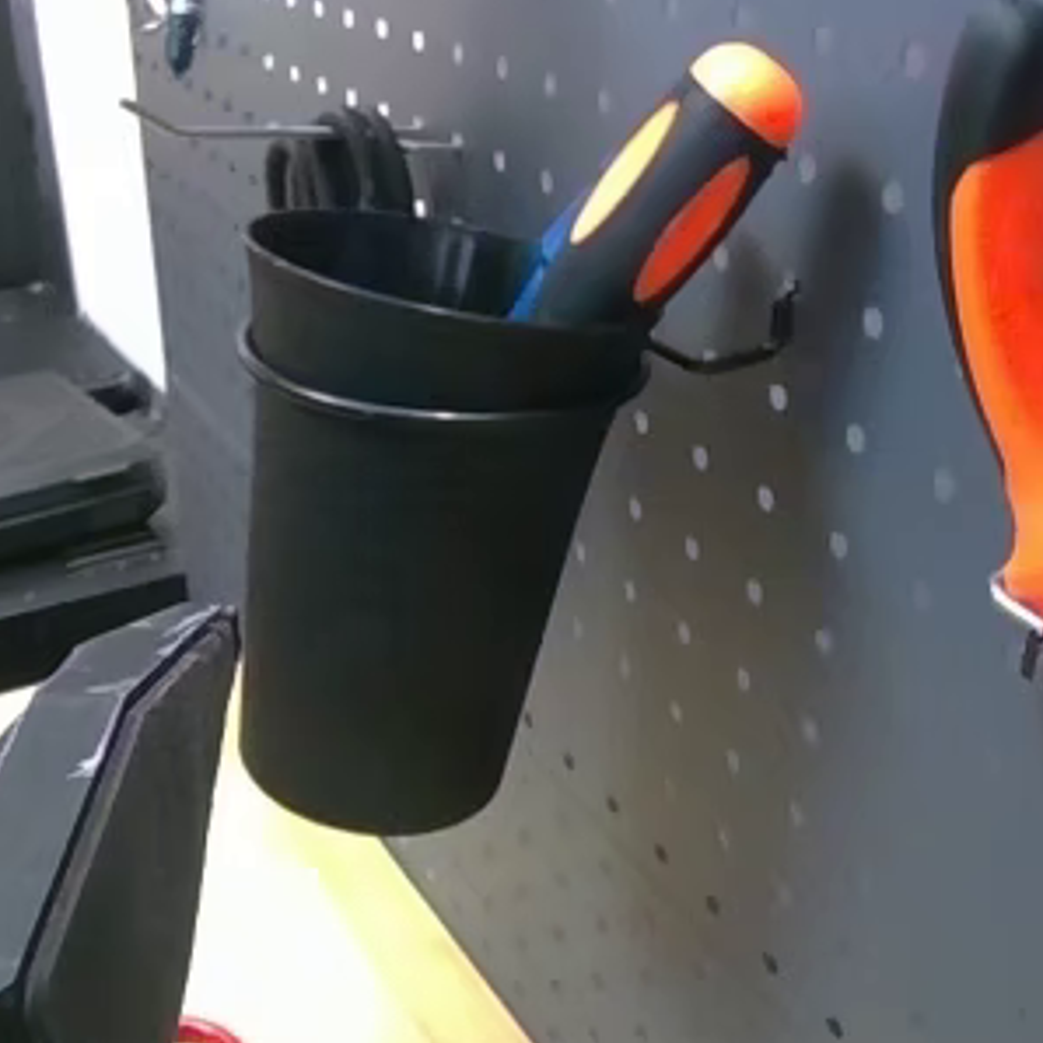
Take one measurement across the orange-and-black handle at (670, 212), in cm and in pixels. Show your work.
Actual span ≈ 2.4 cm
Edges: (610, 162), (713, 247)
Span in pixels = sqrt((713 - 610)^2 + (247 - 162)^2) = 134 px
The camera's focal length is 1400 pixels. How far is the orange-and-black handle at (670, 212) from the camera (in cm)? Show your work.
Distance from the camera = focal length * actual span / span in pixels = 1400 * 2.4 / 134 = 25.1 cm
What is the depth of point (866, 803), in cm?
30.6
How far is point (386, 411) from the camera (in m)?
0.247
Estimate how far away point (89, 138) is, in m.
1.328
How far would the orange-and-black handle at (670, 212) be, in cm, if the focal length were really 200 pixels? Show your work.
Distance from the camera = focal length * actual span / span in pixels = 200 * 2.4 / 134 = 3.6 cm
